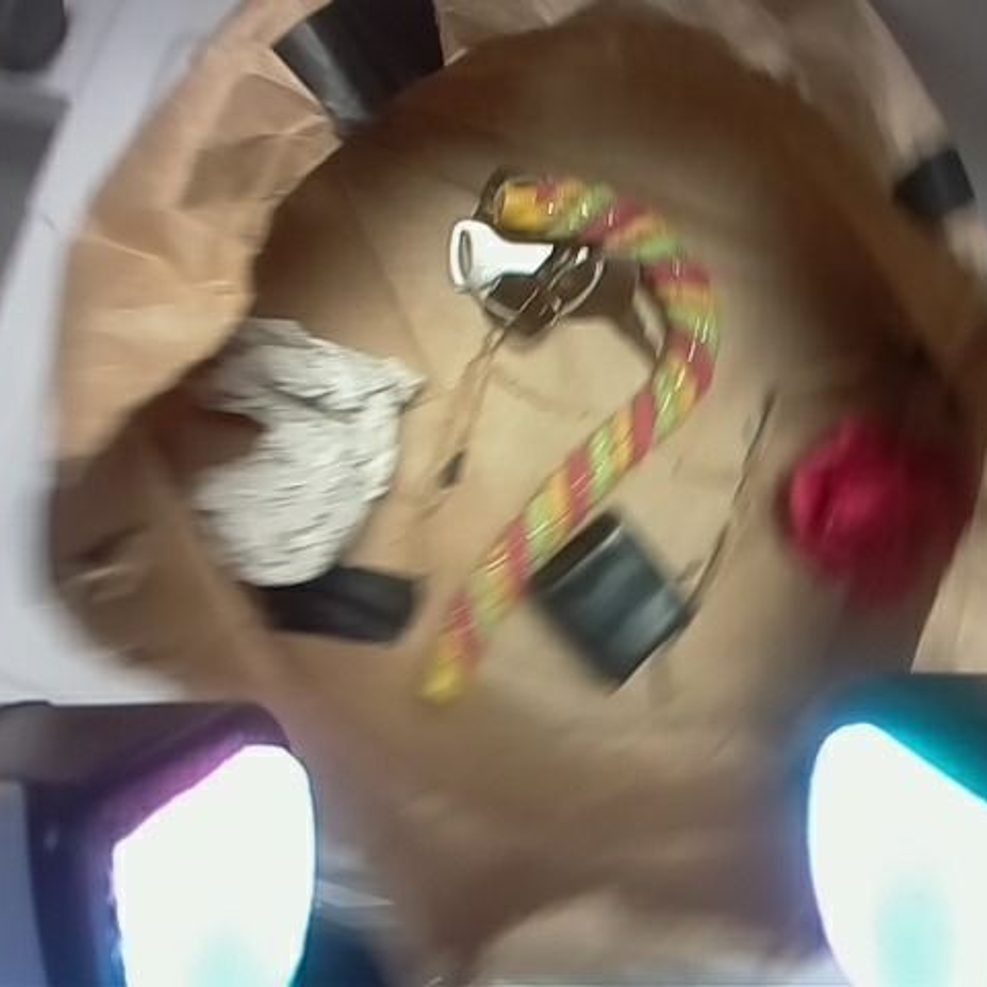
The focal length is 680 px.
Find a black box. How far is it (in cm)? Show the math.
Location: (611, 595)
Opposite edges: (565, 548), (656, 649)
Size in pixels = sqrt((656 - 565)^2 + (649 - 548)^2) = 136 px
Real size: about 4.6 cm
Depth = focal length * real size / size in pixels = 680 * 4.6 / 136 = 23.0 cm
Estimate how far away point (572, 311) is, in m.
0.238
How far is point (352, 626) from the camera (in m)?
0.236
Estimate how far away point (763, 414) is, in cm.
24.9
